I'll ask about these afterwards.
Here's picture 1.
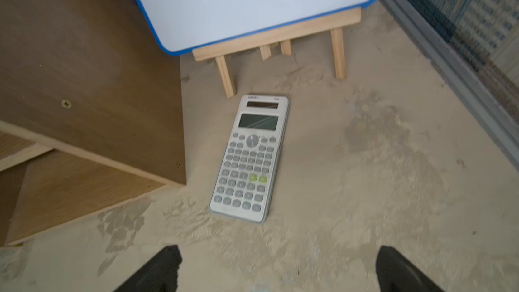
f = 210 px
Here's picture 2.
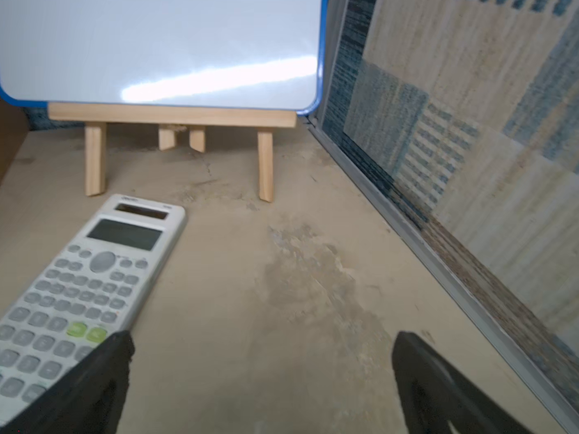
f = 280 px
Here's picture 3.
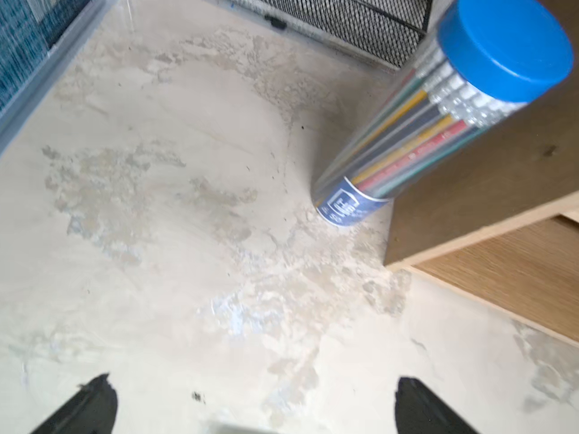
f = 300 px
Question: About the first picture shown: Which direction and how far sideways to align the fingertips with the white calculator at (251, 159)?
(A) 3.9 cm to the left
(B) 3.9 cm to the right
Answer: (A)

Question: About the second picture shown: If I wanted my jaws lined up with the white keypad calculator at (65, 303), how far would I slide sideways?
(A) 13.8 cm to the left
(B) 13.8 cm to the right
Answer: (A)

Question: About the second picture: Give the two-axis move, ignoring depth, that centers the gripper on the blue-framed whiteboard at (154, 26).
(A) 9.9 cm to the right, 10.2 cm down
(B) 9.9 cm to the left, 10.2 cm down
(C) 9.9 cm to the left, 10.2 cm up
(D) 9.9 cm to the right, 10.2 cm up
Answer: (C)

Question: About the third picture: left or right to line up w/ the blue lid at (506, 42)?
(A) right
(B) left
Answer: (A)

